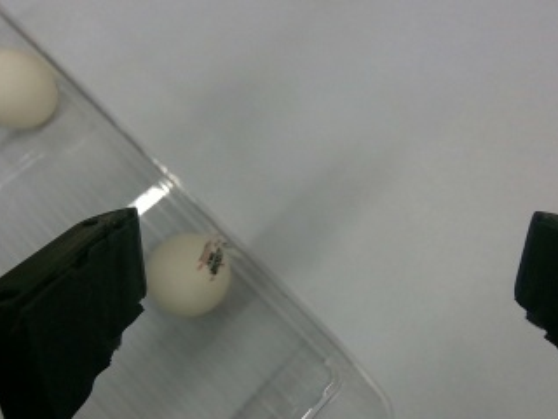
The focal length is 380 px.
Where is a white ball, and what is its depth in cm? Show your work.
Pixel: (7, 82)
Opposite edges: (10, 49), (10, 126)
Span in pixels = 126 - 49 = 77 px
Real span ≈ 3.8 cm
Distance from the camera = focal length * real span / span in pixels = 380 * 3.8 / 77 = 18.8 cm
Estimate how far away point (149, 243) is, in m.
0.211
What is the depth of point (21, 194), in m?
0.210
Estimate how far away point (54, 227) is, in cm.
20.8
